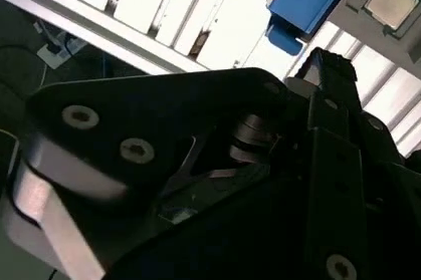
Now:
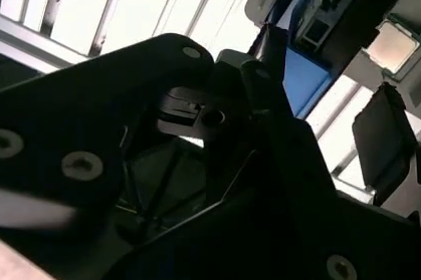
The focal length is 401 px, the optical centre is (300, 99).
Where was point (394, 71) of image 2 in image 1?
[395, 28]
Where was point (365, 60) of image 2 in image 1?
[367, 18]
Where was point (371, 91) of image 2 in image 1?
[372, 51]
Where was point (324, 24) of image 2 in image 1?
out of view
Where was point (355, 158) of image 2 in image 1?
hidden
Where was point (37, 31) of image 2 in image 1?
out of view
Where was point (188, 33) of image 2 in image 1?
out of view
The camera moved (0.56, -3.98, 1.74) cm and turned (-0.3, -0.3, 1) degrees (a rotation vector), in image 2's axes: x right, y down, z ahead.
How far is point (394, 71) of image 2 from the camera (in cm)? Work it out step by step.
Match in image 1: (395, 28)
Lens distortion: small
Corrected for the turn = (395, 28) rotated by (0.3, 0.3, -1) degrees = (396, 24)
Shift in y = 24 − 71 = -47 px
Pixels from centre = 24 − 99 = -75 px
Depth = (focal length × move down − pixels from centre × move ahead) ÷ shift = (401 × (-3.98) − (-75) × 1.74) ÷ (-47) = (-1595.98 − (-130.5)) ÷ (-47) = -1465.48 ÷ (-47) = 31.2 cm
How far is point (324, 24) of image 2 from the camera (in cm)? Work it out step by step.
Match in image 1: out of view, so can't triangulate
Depth by eye ≈ 14.4 cm
